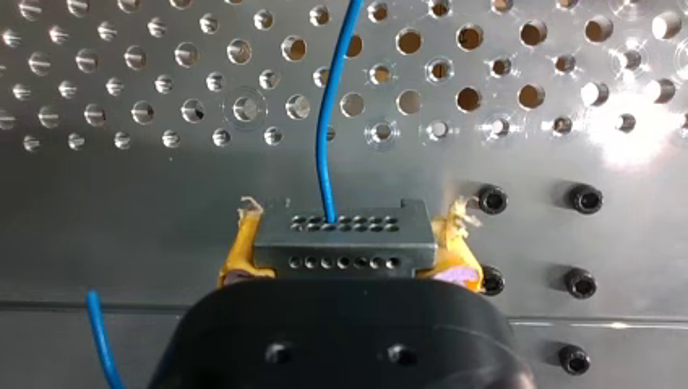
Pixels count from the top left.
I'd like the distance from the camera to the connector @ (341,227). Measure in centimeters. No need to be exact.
It's roughly 12 cm from the lens.
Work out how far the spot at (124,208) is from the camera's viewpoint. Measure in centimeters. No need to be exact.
The spot at (124,208) sits about 20 cm away.
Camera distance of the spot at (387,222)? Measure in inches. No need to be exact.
5 in, roughly.
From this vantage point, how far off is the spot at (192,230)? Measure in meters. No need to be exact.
Its depth is about 0.19 m.
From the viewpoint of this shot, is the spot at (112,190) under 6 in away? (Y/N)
N
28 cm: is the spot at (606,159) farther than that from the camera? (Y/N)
N
